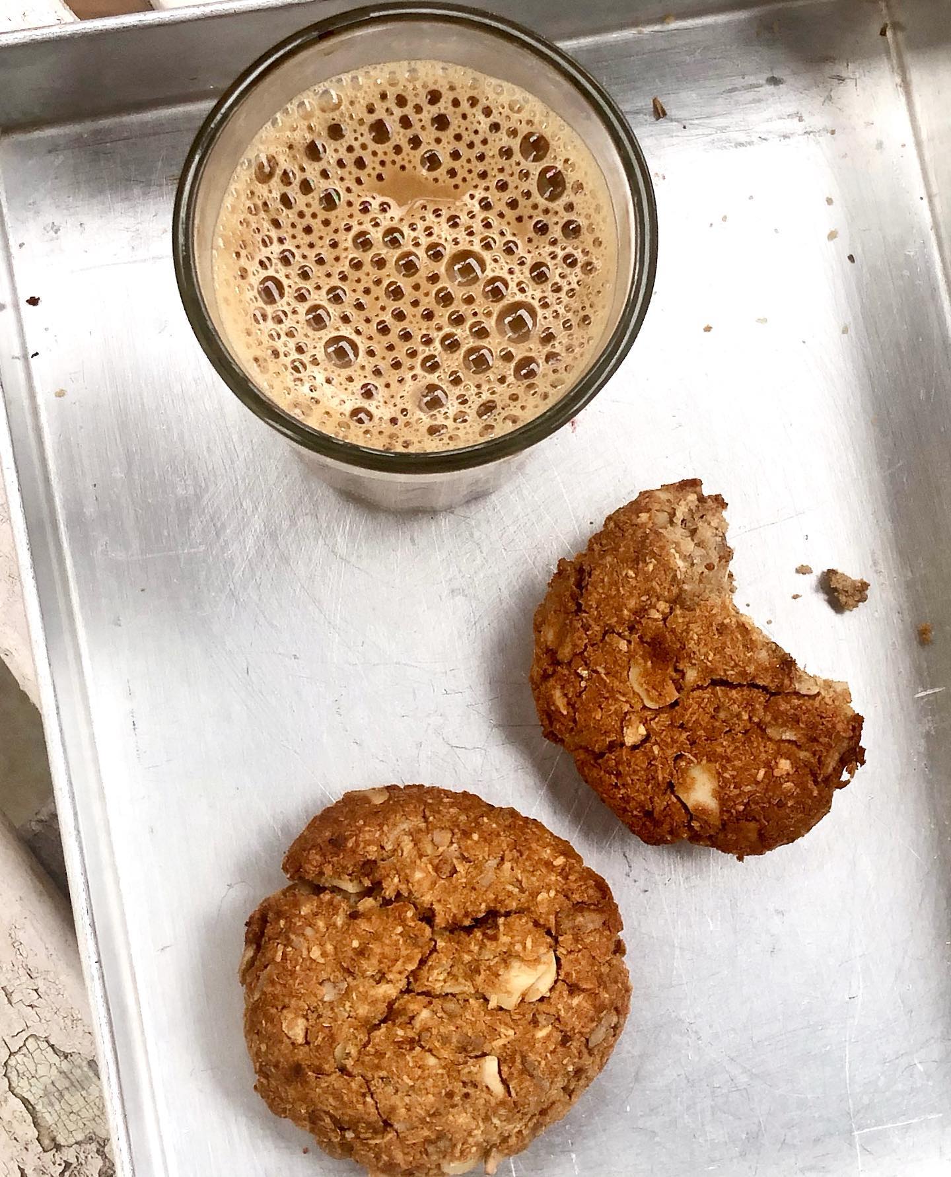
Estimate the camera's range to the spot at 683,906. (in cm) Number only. 30.1
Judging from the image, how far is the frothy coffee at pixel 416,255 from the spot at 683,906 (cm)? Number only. 12.1
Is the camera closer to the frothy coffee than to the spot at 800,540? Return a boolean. True
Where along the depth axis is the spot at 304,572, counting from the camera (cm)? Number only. 30.4
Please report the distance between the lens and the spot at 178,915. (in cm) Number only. 29.7
